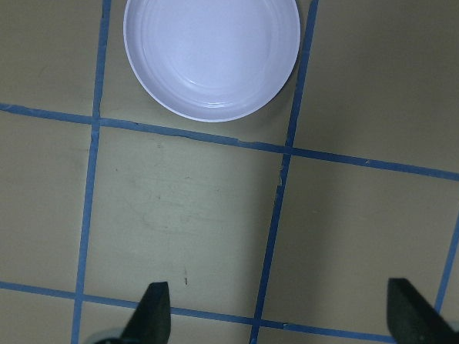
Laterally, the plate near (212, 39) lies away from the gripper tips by 57 mm left.
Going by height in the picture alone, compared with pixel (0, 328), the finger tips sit higher.
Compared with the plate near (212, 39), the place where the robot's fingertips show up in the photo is lower.
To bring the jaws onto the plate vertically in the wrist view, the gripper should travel 172 mm up.
